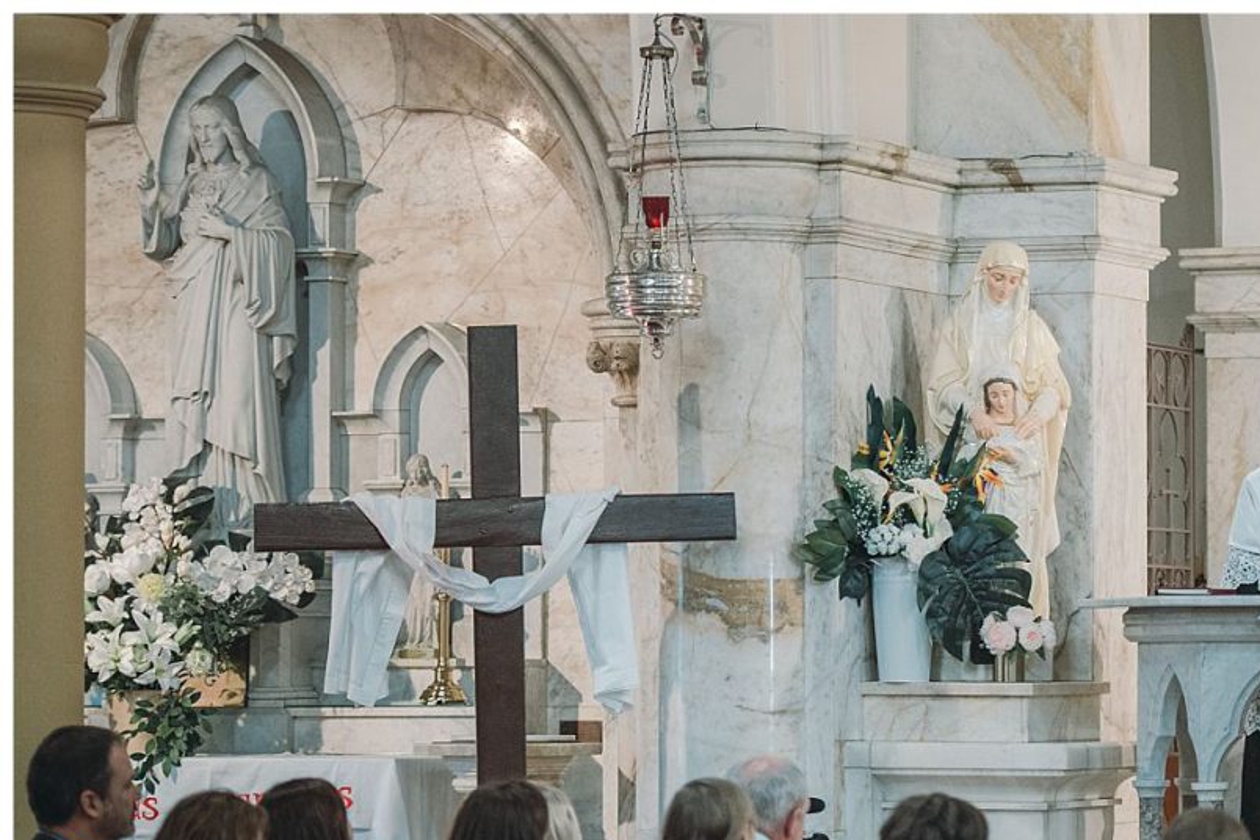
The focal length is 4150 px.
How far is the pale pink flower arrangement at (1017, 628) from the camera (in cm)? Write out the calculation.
Edge pixels: (979, 633), (1055, 628)
Real span ≈ 25.0 cm
Apparent span = √((1055 − 979)² + (633 − 628)²) = 76 px
Distance = focal length × real span ÷ apparent span = 4150 × 25.0 ÷ 76 = 1365.1 cm
